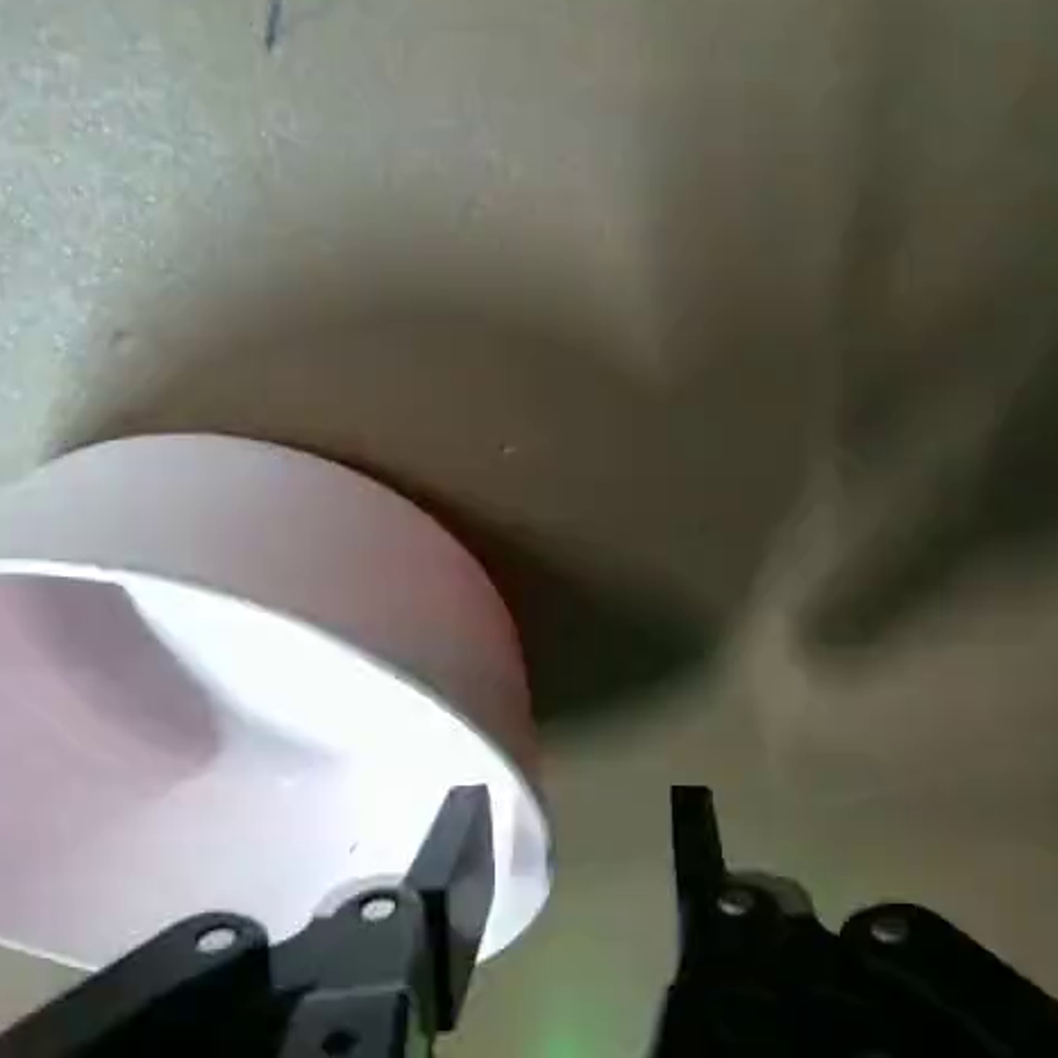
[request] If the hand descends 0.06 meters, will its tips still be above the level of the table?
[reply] no
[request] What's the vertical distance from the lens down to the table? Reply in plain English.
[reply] The camera is at 0.116 meters.
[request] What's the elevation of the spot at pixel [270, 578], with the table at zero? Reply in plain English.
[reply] Its height is 0.039 meters.
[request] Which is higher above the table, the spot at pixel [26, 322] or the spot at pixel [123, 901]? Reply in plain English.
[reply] The spot at pixel [123, 901] is higher.
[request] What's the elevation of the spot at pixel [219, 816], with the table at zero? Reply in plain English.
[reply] It's 0.016 meters up.
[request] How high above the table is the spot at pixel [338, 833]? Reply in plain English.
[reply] It's 0.017 meters up.
